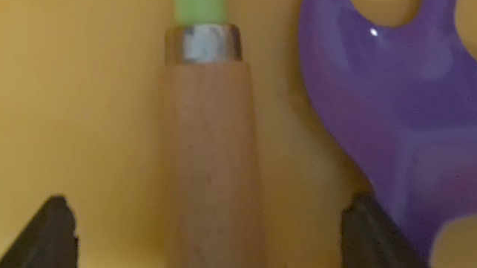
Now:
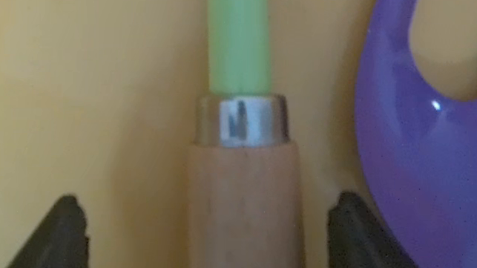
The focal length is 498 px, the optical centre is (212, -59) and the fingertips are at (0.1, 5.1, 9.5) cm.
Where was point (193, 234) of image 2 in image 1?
[162, 134]
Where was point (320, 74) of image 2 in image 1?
[275, 19]
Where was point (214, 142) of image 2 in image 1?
[177, 62]
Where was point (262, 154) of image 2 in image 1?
[217, 68]
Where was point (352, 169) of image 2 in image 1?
[300, 92]
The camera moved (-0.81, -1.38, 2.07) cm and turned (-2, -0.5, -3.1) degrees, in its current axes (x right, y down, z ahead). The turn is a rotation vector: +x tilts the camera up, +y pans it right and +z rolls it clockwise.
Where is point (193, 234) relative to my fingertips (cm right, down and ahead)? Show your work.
Match in image 1: (162, 134)
Lens distortion: small
With the camera's turn undone = (162, 134) rotated by (2, 0.5, 3.1) degrees = (157, 111)
Shift in y = 111 - 234 = -123 px
Pixels from centre = 111 - (-59) = 170 px
Depth = (focal length * move down - pixels from centre * move ahead) / shift = (498 * (-1.38) - 170 * 2.07) / (-123) = (-687.24 - 351.9) / (-123) = -1039.14 / (-123) = 8.4 cm
Right of the camera ~ -0.3 cm
Down from the camera ~ 4.7 cm
From the fingertips = (right, down, depth) - fingertips = (-0.3, 4.7, 8.4) - (0.1, 5.1, 9.5) = (-0.4, -0.4, -1.1) cm
Would the fingertips close on that exact spot? yes
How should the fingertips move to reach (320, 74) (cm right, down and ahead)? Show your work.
Match in image 1: (275, 19)
Lens distortion: small
With the camera's turn undone = (275, 19) rotated by (2, 0.5, 3.1) degrees = (275, 5)
Shift in y = 5 - 74 = -69 px
Pixels from centre = 5 - (-59) = 64 px
Depth = (focal length * move down - pixels from centre * move ahead) / shift = (498 * (-1.38) - 64 * 2.07) / (-69) = (-687.24 - 132.48) / (-69) = -819.72 / (-69) = 11.9 cm
Right of the camera ~ 2.6 cm
Down from the camera ~ 3.0 cm
From the fingertips = (right, down, depth) - fingertips = (2.6, 3.0, 11.9) - (0.1, 5.1, 9.5) = (2.5, -2.1, 2.4) cm
Would the fingertips close on that exact spot? no
